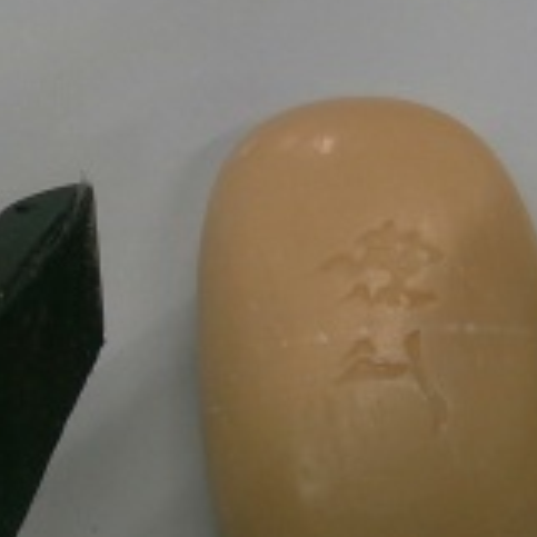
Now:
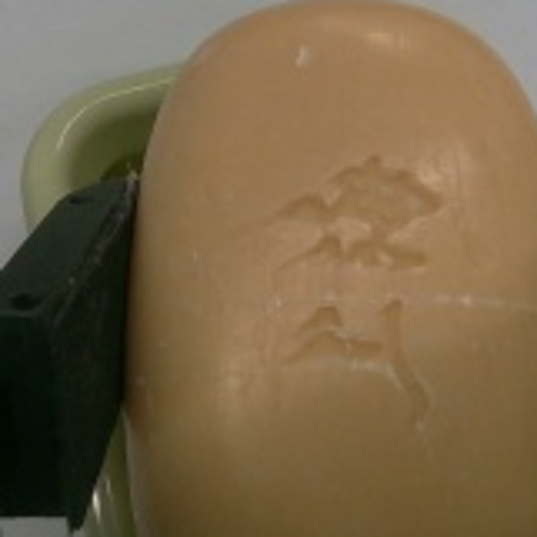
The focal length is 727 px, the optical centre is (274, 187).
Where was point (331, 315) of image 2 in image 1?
moved
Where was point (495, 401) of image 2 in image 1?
moved
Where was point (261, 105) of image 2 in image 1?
moved
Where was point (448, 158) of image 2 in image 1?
moved
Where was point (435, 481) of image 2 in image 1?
moved
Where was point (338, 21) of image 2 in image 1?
moved
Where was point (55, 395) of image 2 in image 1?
on the gripper
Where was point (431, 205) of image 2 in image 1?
moved
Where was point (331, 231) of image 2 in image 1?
moved
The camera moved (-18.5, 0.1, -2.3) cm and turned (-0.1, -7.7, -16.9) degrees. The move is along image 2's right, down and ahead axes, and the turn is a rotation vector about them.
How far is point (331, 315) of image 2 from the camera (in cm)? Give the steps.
In image 1: it moved, so can't triangulate
Estimated depth ≈ 7.5 cm
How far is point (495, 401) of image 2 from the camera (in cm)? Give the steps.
In image 1: it moved, so can't triangulate
Estimated depth ≈ 7.3 cm
